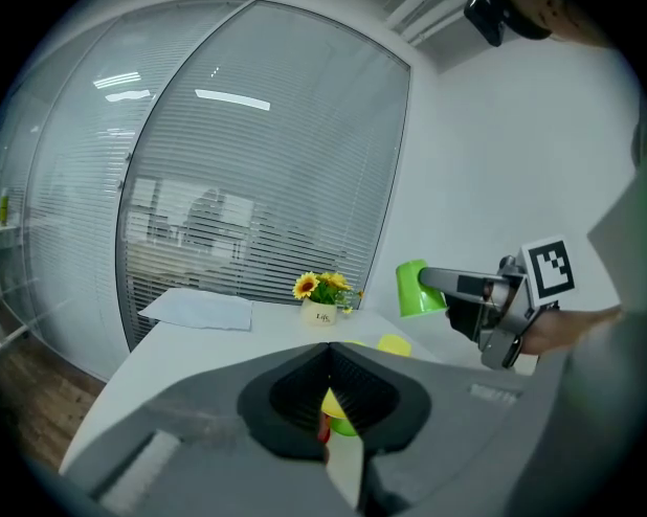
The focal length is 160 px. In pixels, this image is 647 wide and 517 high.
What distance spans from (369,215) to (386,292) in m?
0.36

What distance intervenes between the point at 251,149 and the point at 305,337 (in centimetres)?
64.6

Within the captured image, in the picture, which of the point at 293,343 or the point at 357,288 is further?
the point at 357,288

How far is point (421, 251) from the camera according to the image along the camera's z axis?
596 millimetres

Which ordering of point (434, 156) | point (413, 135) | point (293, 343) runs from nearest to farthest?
point (293, 343) → point (434, 156) → point (413, 135)

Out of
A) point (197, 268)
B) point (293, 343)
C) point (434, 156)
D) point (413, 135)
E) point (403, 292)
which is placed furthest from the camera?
point (413, 135)

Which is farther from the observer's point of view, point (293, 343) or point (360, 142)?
point (360, 142)

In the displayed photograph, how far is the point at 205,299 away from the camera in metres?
0.43

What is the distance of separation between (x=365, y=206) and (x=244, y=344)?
672 mm

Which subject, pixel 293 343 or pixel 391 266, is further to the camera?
pixel 391 266

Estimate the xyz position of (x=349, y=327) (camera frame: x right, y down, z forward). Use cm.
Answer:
(9.2, 24.6, 53.5)

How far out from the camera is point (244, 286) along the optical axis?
0.55 m

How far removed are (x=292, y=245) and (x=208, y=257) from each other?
0.31 m

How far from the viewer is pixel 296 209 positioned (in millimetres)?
572

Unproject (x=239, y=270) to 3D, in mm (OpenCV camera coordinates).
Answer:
(-309, 44, 536)

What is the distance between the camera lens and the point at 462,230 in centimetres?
48.2

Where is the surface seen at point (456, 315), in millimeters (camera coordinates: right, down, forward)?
(196, 83, 183)

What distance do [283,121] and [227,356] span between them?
2.470 ft

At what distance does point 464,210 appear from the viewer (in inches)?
18.80

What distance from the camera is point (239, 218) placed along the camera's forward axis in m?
0.51

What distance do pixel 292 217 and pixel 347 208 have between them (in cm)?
23.2

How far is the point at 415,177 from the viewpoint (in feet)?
2.08

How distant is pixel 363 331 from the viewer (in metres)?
0.52
